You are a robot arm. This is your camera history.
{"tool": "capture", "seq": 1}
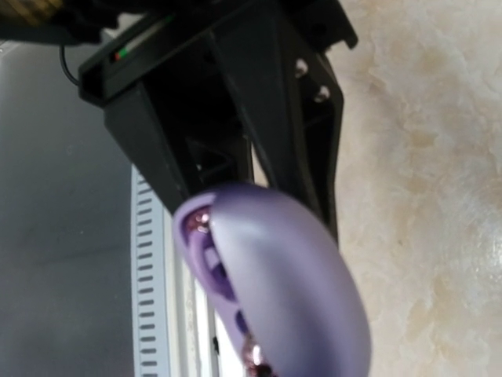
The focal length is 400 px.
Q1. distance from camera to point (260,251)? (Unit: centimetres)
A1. About 7.7 centimeters

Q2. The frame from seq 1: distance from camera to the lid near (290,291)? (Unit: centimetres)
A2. About 7.6 centimeters

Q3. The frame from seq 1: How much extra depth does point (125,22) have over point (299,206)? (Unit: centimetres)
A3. About 5.2 centimeters

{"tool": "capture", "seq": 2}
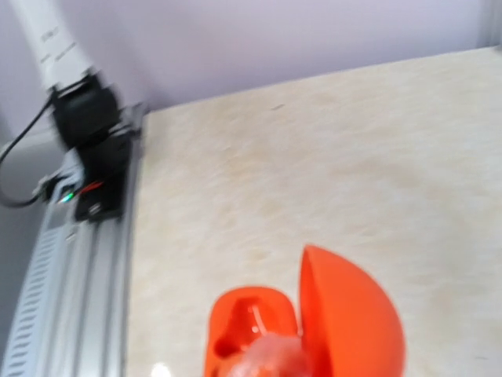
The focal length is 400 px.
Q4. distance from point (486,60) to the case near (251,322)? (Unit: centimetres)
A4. About 80.8 centimeters

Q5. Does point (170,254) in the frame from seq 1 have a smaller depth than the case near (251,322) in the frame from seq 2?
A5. No

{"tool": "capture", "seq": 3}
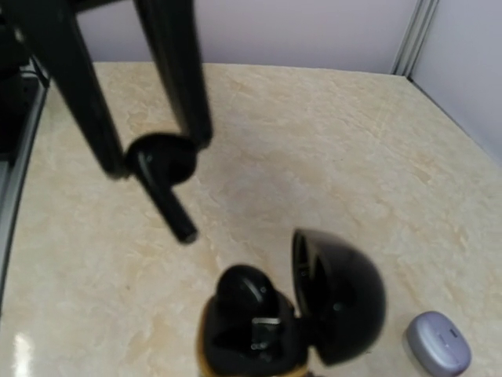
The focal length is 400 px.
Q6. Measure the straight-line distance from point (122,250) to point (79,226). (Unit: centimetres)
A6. About 5.3 centimeters

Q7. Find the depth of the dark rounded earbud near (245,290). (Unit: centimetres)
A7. About 9.7 centimeters

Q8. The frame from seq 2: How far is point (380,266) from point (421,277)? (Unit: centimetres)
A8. About 4.1 centimeters

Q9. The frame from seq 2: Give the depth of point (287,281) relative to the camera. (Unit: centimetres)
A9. About 38.3 centimeters

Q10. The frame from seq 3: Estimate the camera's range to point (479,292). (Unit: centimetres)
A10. About 39.1 centimeters

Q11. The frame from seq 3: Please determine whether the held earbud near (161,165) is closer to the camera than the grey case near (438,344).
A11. Yes

